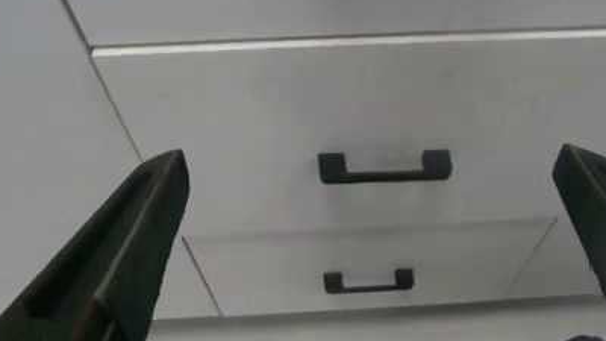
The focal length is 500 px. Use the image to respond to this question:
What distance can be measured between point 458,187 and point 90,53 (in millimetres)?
295

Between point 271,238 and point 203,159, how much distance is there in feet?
0.435

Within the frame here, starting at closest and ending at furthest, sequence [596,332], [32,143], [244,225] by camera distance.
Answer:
[32,143] → [244,225] → [596,332]

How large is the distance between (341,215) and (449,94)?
0.162 m

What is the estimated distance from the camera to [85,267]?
0.297 feet

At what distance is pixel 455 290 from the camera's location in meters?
0.585

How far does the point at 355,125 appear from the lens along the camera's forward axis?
0.349 metres

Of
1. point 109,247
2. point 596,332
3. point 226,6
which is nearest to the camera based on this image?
point 109,247

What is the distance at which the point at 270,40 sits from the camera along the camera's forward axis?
0.293 metres

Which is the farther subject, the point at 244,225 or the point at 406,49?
the point at 244,225

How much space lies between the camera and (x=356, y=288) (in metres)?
0.556

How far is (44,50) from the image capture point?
29.2 cm

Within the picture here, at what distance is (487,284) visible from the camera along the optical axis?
576 mm

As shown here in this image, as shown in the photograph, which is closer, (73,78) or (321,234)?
(73,78)

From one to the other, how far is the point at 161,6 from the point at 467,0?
0.552ft

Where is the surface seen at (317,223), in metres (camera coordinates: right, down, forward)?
(0.013, 0.049, 0.452)

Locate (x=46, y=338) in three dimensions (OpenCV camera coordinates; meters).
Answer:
(-0.039, 0.025, 0.075)

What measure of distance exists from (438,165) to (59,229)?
0.333 m

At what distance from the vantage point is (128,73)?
0.305 m

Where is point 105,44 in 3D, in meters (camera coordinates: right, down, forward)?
(-0.112, -0.071, 0.289)

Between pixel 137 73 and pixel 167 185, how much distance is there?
210mm

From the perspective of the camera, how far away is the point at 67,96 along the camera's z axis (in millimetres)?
319

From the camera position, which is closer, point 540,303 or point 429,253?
point 429,253
